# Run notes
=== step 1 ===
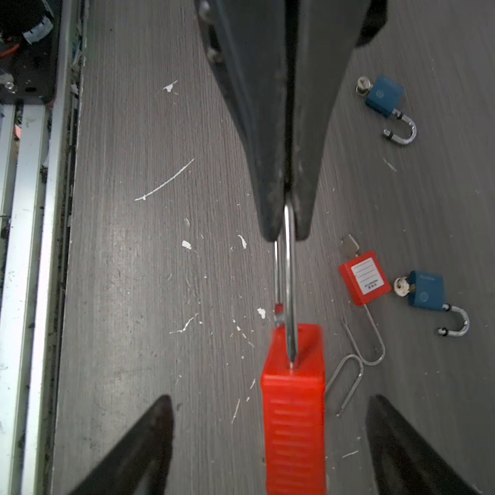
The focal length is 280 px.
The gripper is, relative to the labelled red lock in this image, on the left.
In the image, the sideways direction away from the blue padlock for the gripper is left.
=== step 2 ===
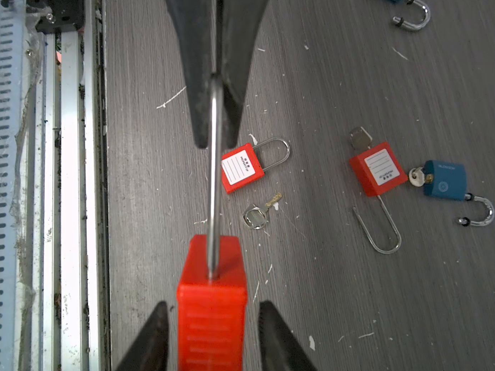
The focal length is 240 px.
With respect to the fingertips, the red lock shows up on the right side of the frame.
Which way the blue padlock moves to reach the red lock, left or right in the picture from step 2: left.
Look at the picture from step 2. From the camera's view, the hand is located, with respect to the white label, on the left.
